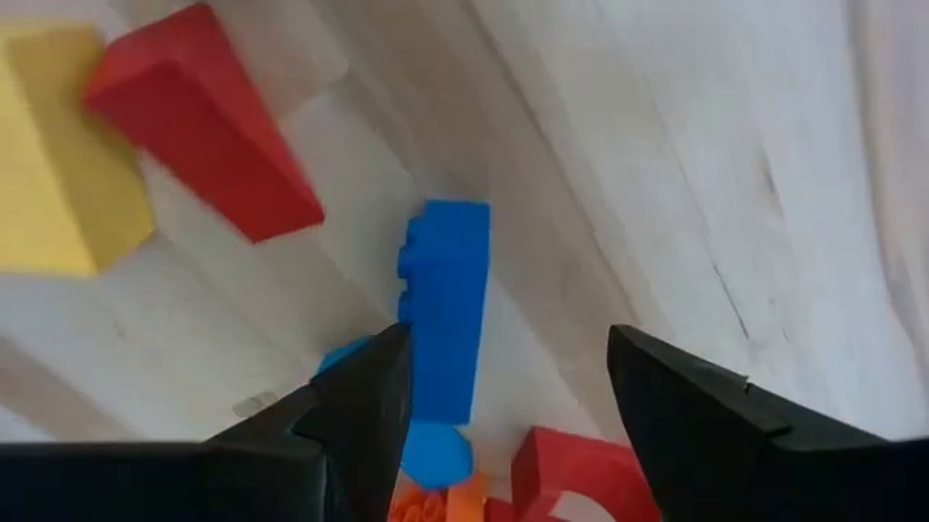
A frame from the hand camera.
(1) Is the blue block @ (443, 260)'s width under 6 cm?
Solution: yes
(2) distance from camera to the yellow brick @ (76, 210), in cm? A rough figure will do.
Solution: approximately 12 cm
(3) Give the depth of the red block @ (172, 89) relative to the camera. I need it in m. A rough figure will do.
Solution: approximately 0.11 m
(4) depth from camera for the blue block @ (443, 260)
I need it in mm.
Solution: approximately 125 mm
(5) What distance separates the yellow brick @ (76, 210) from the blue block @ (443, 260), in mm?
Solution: approximately 99 mm
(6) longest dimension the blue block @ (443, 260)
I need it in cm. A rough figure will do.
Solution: approximately 7 cm
